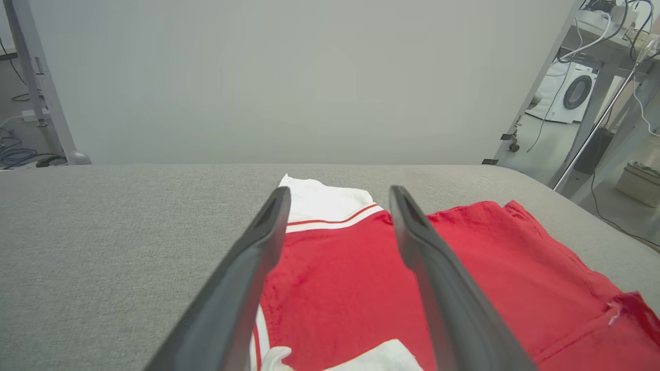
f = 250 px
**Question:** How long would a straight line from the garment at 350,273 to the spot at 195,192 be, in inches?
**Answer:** 8.9

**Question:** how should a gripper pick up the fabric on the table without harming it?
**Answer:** pinch a fold gently and lift slowly

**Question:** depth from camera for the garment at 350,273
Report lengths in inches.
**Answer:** 10.0

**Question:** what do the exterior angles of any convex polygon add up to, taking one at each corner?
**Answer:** they always add up to 360 degrees.

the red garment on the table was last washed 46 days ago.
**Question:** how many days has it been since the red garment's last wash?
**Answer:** 46 days

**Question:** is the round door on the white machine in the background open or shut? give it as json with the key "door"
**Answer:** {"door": "shut"}

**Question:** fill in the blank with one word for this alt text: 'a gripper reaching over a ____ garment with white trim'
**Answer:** red

